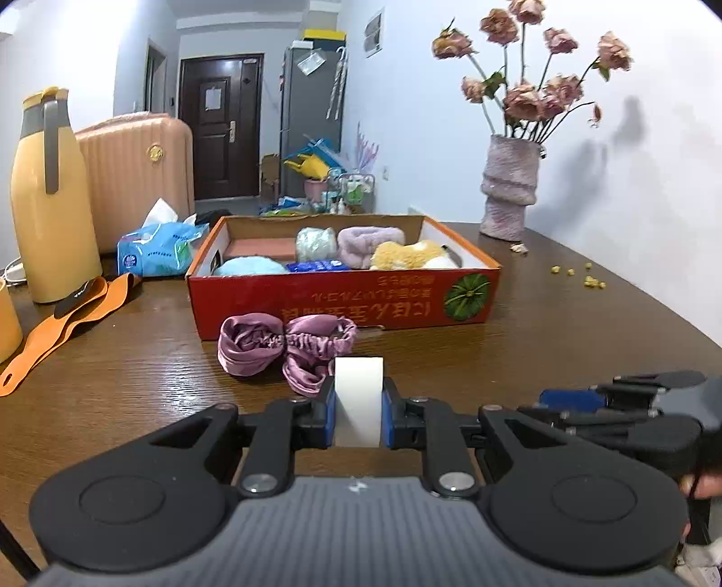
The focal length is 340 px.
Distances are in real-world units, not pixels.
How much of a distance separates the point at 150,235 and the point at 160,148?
16.0 cm

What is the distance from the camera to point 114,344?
0.947ft

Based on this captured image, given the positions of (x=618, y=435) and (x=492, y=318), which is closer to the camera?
(x=618, y=435)

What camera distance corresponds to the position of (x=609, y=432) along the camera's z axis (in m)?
0.136

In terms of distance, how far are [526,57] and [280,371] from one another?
42.77 inches

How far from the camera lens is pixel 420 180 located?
5.121 feet

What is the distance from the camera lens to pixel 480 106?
1.037 meters

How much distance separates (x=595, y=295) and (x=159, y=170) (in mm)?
780

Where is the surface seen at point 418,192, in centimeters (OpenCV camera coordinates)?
(28.9, -54.3, 159.5)

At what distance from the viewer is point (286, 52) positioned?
2.382 metres

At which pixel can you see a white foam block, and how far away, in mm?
(358, 398), 129 mm

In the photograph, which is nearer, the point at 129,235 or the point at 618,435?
the point at 618,435

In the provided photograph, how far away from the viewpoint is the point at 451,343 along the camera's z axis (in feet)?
1.129

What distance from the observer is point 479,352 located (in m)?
0.331

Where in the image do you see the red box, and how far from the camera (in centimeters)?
(347, 297), 32.3 centimeters

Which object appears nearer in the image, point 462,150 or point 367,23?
point 462,150

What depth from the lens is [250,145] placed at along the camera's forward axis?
413.3 cm

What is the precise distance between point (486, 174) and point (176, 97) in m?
4.619

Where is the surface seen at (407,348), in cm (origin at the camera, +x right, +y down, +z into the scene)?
(4.7, 4.6, 33.1)
